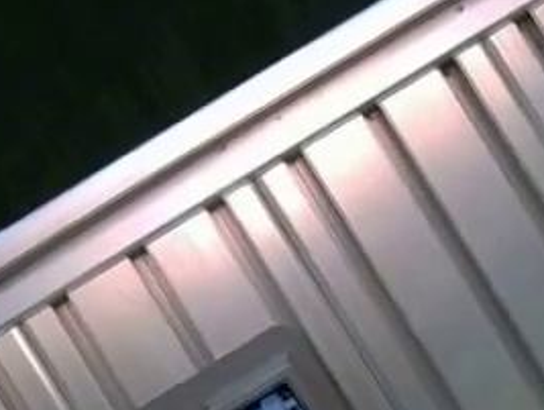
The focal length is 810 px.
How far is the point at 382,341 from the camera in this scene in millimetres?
346

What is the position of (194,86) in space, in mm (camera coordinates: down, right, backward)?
(-169, -112, -1195)

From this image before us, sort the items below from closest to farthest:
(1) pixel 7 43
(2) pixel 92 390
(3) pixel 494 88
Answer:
(2) pixel 92 390, (3) pixel 494 88, (1) pixel 7 43

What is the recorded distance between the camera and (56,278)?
1.137 feet

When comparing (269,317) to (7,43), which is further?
(7,43)

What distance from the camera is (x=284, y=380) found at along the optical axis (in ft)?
1.00

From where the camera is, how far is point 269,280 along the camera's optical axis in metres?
0.35

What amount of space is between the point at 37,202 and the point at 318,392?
0.91m

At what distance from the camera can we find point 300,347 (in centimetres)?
33.9

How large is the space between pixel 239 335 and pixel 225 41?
2.990 feet

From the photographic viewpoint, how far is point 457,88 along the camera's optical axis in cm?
36.6

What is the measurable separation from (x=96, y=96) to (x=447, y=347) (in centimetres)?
93.1

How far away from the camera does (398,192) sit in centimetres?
35.5

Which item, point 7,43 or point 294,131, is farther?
point 7,43

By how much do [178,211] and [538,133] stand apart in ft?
0.53

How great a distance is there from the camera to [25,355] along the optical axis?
34.1cm

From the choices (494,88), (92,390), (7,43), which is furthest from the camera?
(7,43)

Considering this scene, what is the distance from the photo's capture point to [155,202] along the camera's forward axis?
1.155ft

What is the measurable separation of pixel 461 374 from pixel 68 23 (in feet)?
3.27

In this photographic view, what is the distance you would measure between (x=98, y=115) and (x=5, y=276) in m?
0.86

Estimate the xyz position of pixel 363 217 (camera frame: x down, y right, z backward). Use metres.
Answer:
(0.006, 0.040, -0.353)

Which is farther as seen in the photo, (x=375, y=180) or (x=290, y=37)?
(x=290, y=37)

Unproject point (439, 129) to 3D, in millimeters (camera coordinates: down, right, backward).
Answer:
(-32, 73, -359)
